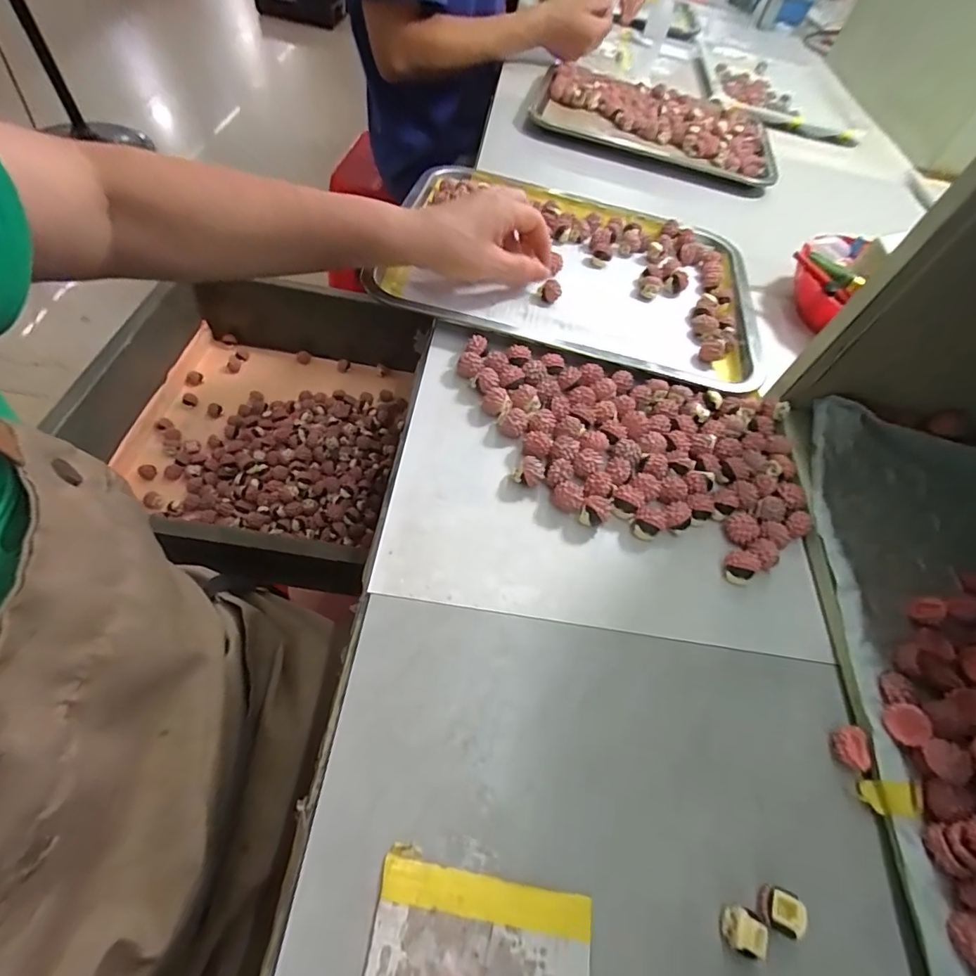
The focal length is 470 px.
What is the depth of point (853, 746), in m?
0.251
